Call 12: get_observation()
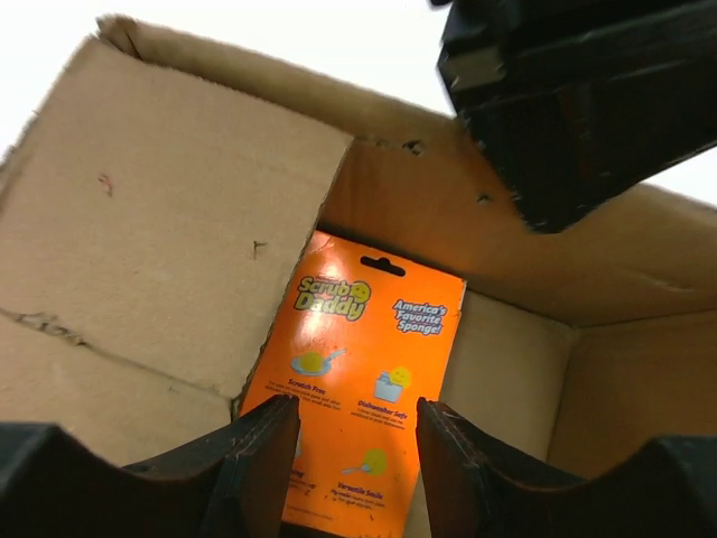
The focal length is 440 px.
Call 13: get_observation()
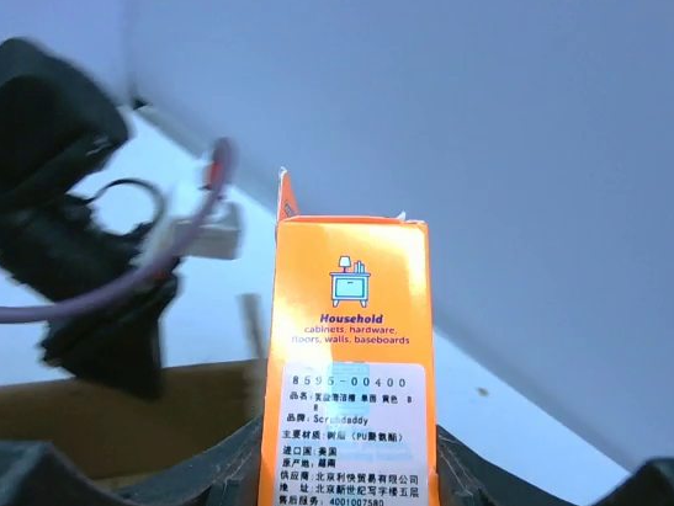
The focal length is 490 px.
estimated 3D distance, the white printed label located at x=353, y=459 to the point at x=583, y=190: 19.5 inches
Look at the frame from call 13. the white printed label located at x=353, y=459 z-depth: 3.9 inches
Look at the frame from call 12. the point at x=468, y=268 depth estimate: 9.1 inches
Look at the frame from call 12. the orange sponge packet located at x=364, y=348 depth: 9.1 inches
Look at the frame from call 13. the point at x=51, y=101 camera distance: 9.4 inches
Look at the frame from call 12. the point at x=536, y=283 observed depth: 8.8 inches
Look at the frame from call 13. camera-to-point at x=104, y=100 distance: 10.1 inches
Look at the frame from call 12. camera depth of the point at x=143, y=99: 5.4 inches
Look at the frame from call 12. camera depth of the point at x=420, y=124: 5.2 inches
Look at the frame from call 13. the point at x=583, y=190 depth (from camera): 20.0 inches
